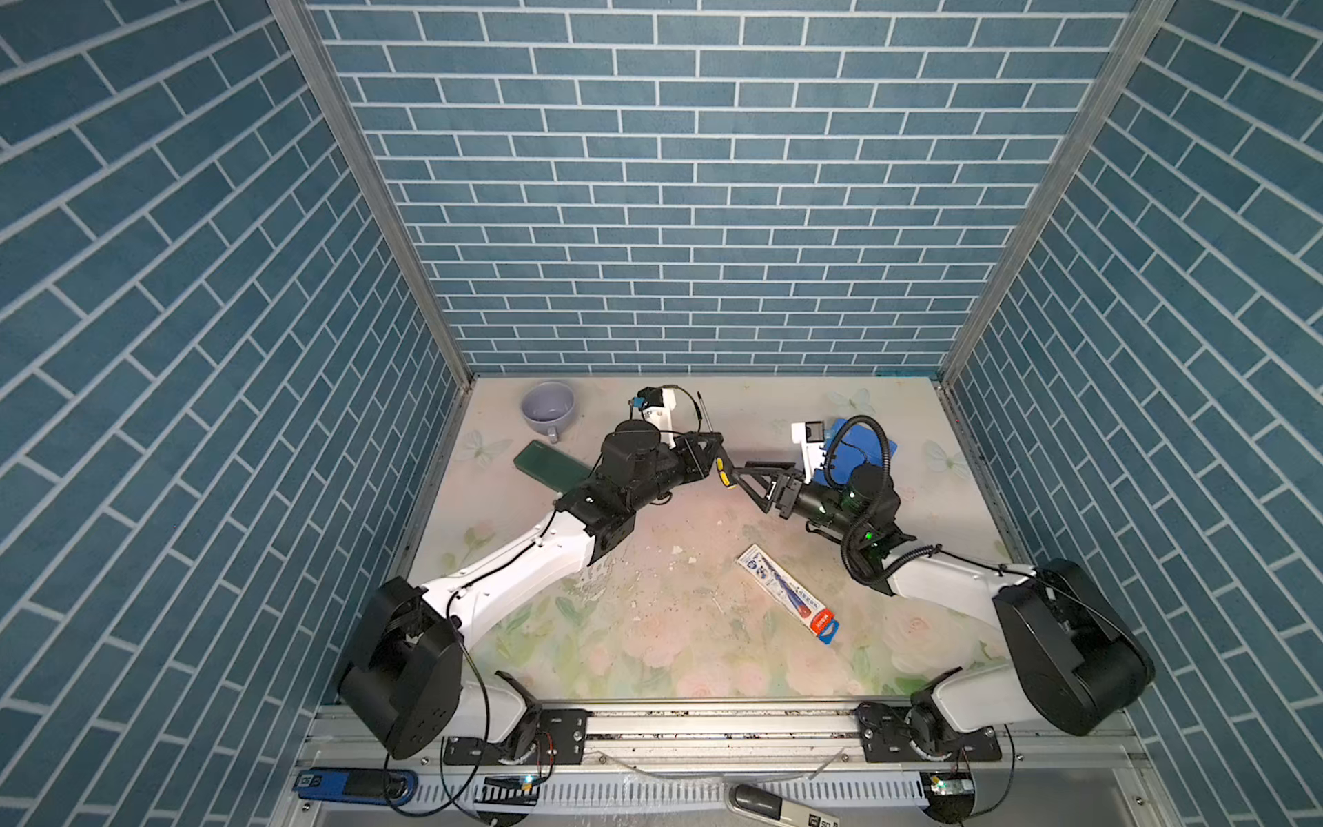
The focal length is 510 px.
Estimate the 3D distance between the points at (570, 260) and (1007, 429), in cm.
96.1
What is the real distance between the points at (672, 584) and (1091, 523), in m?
0.705
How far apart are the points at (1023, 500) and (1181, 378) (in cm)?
39.3
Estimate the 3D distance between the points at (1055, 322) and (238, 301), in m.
1.260
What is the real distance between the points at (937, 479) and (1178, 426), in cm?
41.6
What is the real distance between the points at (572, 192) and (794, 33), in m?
0.431
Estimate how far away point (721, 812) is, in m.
0.699
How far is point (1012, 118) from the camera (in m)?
0.827
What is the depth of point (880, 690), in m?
0.804
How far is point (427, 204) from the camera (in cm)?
93.1
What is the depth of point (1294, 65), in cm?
55.1
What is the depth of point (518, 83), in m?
0.783
